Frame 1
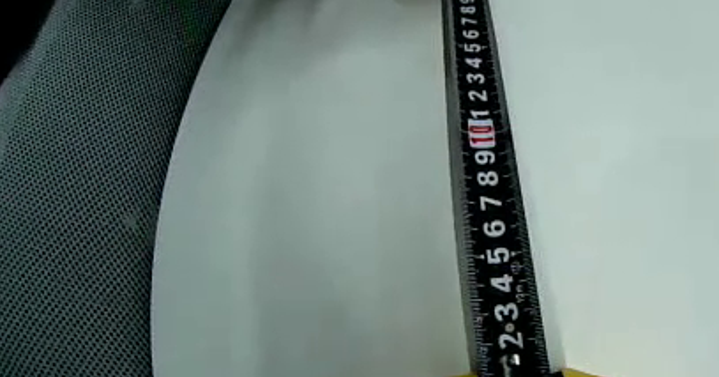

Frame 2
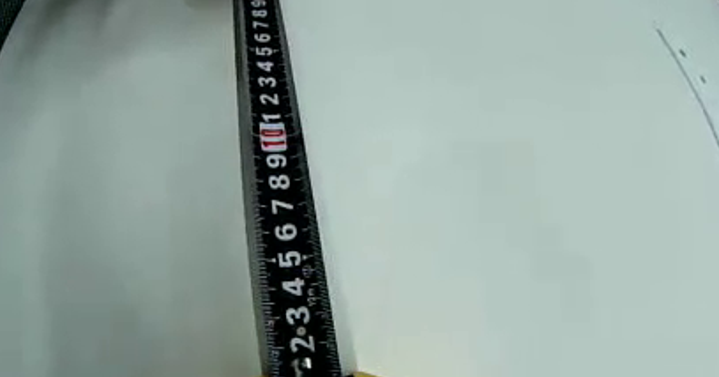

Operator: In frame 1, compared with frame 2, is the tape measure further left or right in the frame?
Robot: Right.
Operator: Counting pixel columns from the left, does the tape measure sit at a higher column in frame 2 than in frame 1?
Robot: No.
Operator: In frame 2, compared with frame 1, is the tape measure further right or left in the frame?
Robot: Left.
